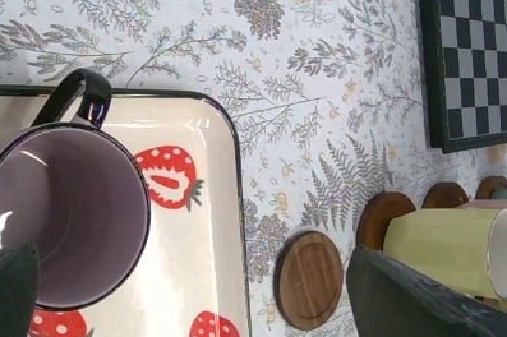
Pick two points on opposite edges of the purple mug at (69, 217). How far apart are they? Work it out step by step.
Physical size ≈ 9.1 cm
Opposite edges: (6, 138), (121, 282)
Apparent size = sqrt((121 - 6)^2 + (282 - 138)^2) = 184 px
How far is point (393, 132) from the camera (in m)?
0.600
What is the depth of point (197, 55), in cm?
42.5
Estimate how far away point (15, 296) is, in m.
0.131
